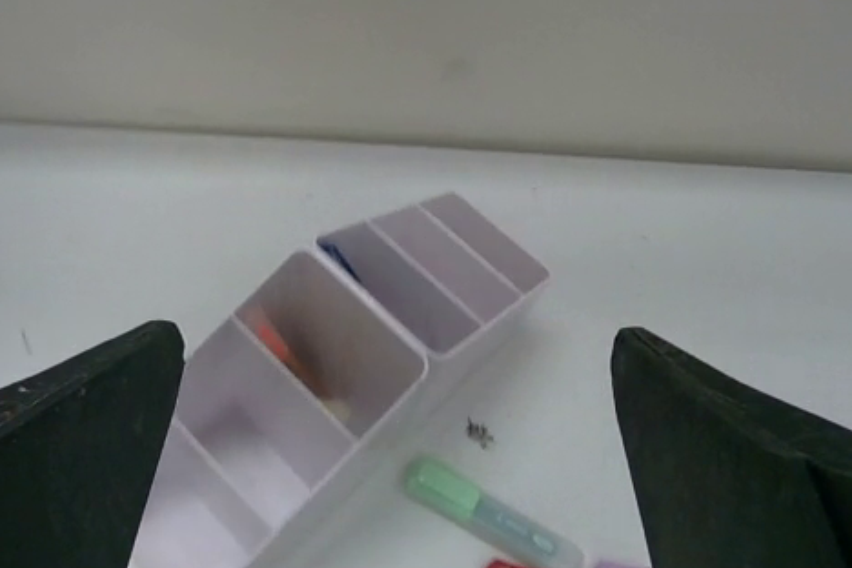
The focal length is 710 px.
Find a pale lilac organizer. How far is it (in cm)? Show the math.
Location: (257, 463)
Edge pixels: (137, 562), (478, 213)
Size in pixels = sqrt((478 - 137)^2 + (562 - 213)^2) = 488 px
Real size ≈ 29.6 cm
Depth = focal length * real size / size in pixels = 710 * 29.6 / 488 = 43.1 cm
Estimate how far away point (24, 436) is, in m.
0.092
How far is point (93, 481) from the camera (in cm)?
11.1
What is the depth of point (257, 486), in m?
0.421
